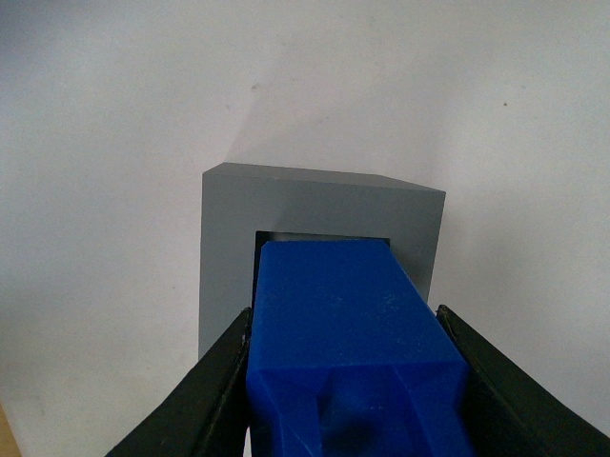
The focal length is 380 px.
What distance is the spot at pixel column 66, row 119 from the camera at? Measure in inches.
That's 7.6 inches.
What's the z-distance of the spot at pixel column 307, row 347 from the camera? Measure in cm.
Looks like 7.4 centimetres.
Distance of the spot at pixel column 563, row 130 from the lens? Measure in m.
It's about 0.227 metres away.
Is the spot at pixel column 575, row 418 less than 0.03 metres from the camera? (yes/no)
No
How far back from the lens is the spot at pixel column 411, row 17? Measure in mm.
Maybe 202 millimetres.
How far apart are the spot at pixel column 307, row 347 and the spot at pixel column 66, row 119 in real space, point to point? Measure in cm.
They're about 18.8 centimetres apart.
